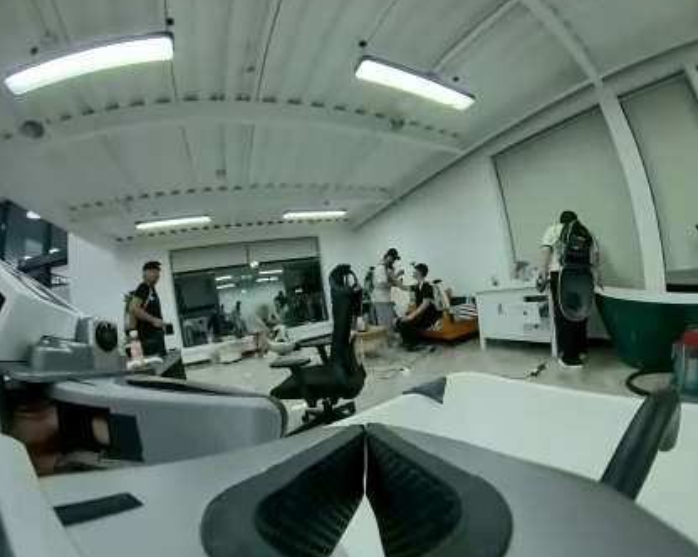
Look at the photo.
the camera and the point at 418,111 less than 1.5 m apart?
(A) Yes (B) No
(B) No
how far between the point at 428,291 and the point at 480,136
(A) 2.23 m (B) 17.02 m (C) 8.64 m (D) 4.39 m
(A) 2.23 m
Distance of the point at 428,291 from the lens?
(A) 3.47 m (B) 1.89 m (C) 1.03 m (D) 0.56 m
(A) 3.47 m
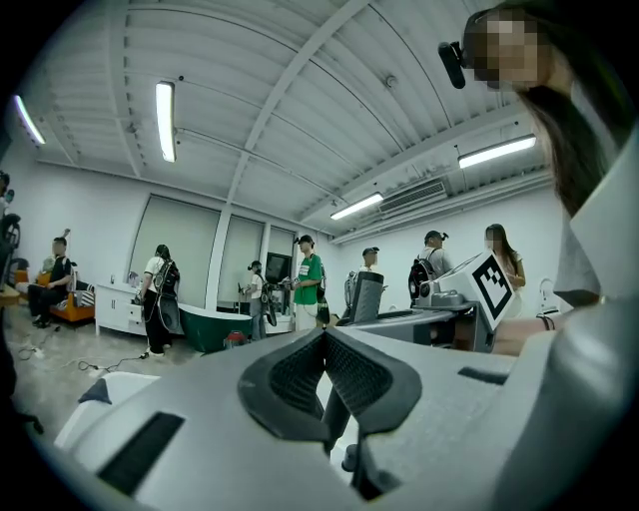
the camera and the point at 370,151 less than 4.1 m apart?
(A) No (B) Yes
(B) Yes
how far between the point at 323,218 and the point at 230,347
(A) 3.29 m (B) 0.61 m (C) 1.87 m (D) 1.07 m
(A) 3.29 m
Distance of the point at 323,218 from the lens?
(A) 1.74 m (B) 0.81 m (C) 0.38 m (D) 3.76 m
(D) 3.76 m
